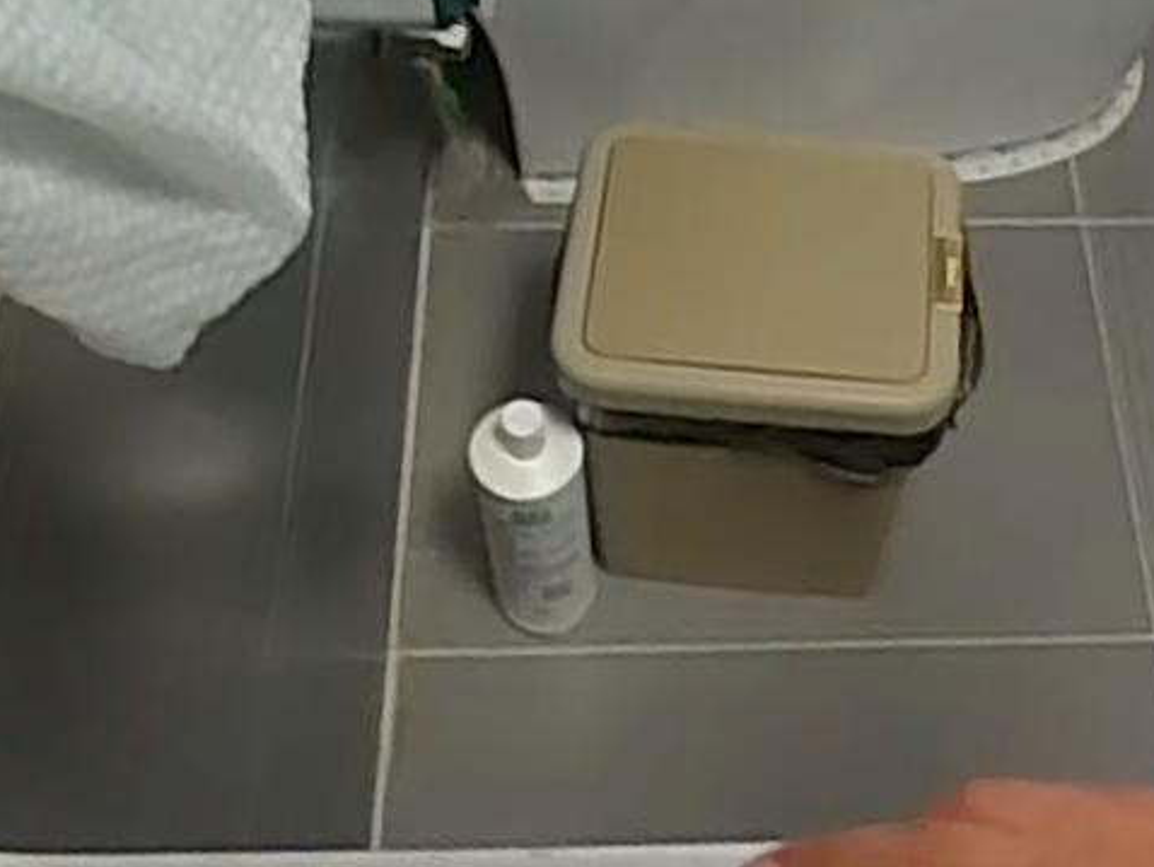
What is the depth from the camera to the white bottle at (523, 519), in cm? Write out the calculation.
Edge pixels: (521, 397), (545, 640)
Real size across the view: about 17.2 cm
Size in pixels = sqrt((545 - 521)^2 + (640 - 397)^2) = 244 px
Focal length: about 1710 px
Depth = focal length * real size / size in pixels = 1710 * 17.2 / 244 = 120.5 cm
